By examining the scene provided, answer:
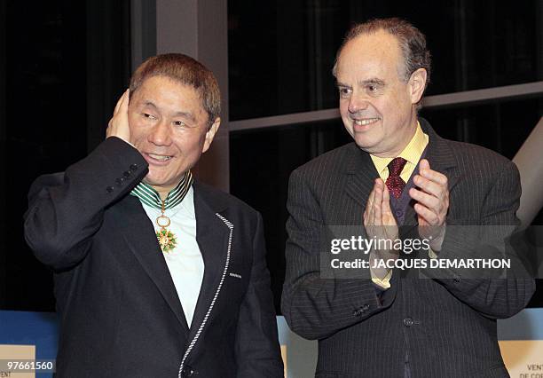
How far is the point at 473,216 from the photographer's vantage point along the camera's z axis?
266 cm

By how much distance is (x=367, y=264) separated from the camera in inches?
101

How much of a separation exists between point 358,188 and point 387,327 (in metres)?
0.43

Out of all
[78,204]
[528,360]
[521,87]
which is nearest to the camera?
[78,204]

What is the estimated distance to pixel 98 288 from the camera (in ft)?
8.41

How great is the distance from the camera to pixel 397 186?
8.94 ft

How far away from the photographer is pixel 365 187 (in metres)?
2.77

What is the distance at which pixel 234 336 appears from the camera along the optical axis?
2824mm

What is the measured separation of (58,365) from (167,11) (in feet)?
13.4

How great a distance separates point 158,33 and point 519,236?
405 cm

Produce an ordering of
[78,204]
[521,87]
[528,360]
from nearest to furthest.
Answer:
[78,204], [528,360], [521,87]

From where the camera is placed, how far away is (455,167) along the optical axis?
276 centimetres

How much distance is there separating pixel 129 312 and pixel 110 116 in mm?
4005

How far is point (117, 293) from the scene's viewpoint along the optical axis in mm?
2555

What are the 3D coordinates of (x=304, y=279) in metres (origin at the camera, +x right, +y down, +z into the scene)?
(0.10, 0.27, 2.70)

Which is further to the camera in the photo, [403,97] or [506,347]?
[506,347]

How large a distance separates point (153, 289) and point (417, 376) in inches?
31.0

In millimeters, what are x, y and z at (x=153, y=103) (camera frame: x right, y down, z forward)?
(-355, -259, 2740)

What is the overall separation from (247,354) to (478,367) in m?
0.71

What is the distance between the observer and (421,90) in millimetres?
2881

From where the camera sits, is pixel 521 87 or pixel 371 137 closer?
pixel 371 137

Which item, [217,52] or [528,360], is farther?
[217,52]

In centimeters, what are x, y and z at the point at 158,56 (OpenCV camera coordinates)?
(-36, -42, 287)
